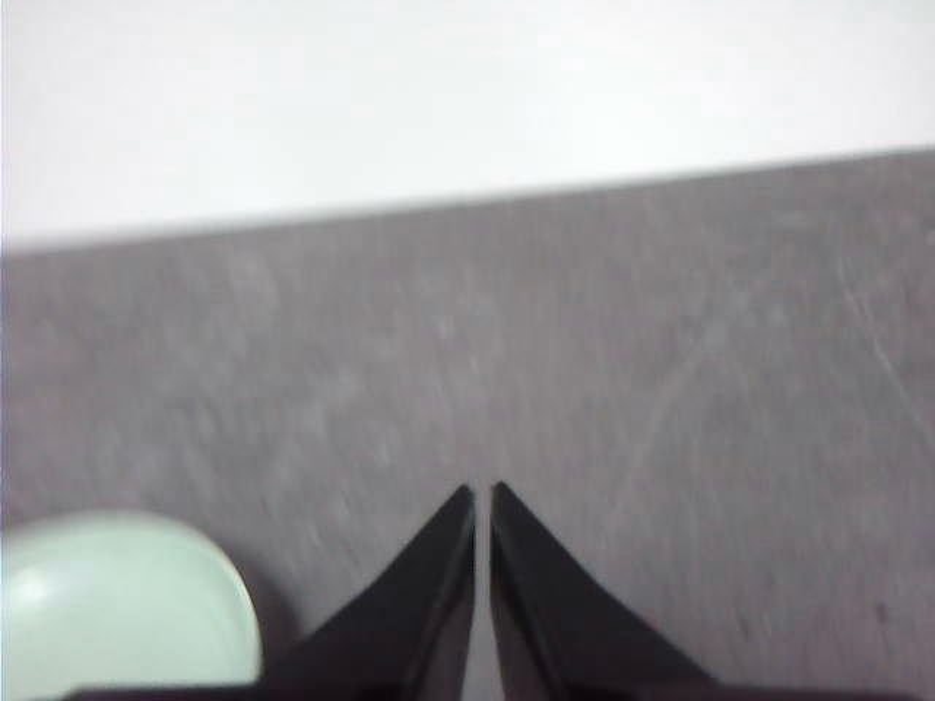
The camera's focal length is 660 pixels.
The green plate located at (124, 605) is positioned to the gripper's left.
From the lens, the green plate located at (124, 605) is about 29.9 centimeters away.
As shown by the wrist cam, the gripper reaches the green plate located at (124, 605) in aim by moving down.
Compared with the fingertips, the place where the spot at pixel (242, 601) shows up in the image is lower.
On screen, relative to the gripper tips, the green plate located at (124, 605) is lower.
